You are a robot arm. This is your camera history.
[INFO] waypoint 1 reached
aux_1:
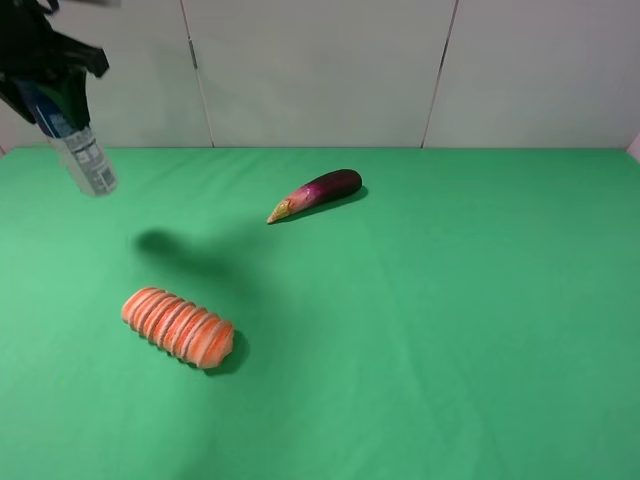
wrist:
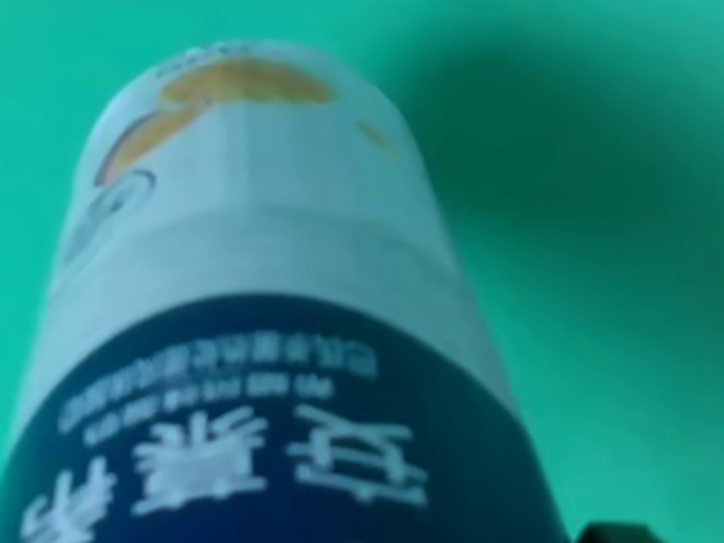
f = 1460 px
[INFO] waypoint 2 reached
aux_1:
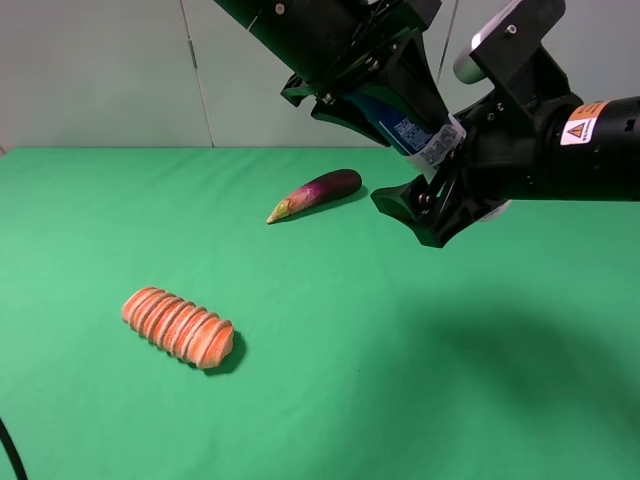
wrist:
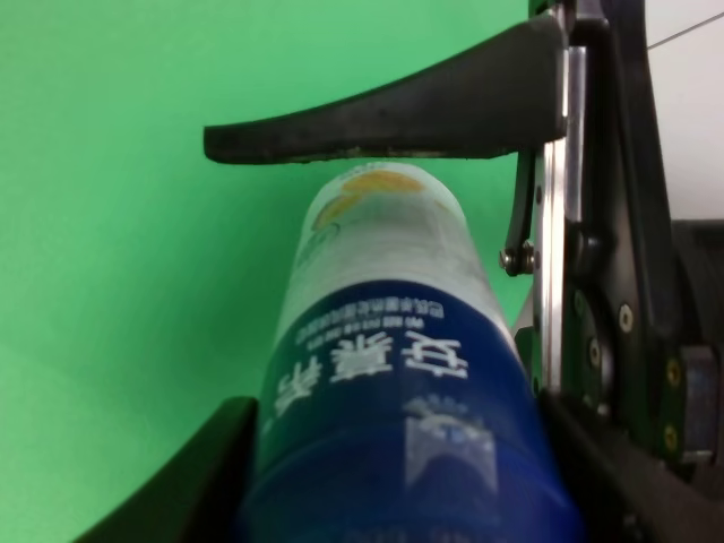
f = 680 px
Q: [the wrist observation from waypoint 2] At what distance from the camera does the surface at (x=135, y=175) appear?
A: 0.362 m
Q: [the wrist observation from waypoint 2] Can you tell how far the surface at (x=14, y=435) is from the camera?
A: 0.311 m
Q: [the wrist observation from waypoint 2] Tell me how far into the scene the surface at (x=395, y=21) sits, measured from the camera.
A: 0.496 m
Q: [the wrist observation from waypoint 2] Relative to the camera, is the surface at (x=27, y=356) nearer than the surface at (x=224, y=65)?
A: yes
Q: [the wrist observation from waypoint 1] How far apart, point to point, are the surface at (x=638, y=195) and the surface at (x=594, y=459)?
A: 0.060 m
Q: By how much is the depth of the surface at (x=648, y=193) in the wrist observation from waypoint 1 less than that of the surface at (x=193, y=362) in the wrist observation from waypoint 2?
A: 0.049 m
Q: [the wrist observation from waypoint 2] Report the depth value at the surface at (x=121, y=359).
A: 0.344 m
